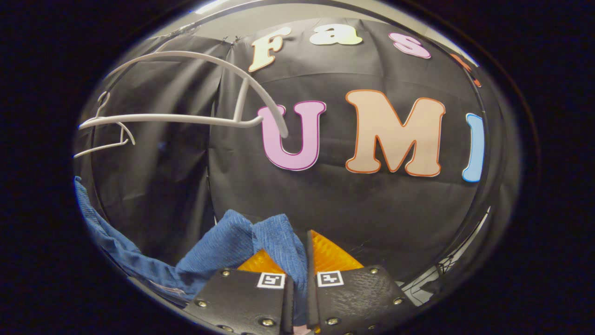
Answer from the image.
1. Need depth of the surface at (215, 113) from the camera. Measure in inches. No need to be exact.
~27 in
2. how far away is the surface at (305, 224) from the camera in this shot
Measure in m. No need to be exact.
~0.56 m
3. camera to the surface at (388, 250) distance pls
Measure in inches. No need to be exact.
~17 in
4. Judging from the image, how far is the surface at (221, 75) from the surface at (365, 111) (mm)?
~874 mm
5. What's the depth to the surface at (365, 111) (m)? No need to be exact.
~0.38 m
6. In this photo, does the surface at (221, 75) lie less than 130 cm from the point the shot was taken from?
yes
